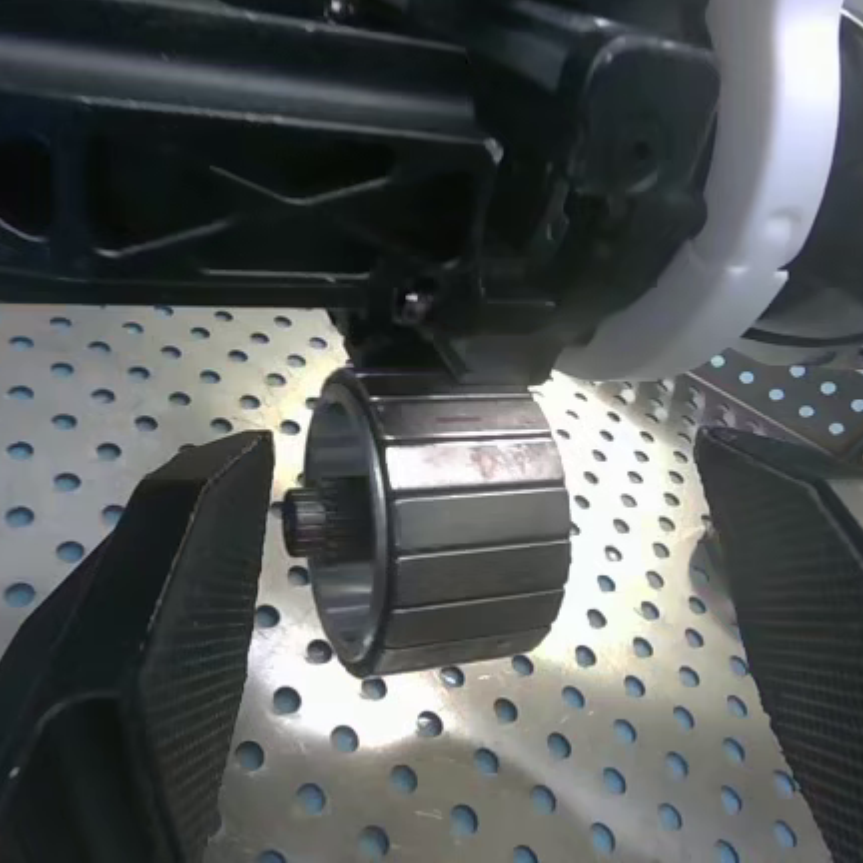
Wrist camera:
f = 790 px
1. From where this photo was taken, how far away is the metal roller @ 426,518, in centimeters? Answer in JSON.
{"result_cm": 8.6}
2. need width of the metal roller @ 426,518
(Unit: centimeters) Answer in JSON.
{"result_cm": 3.7}
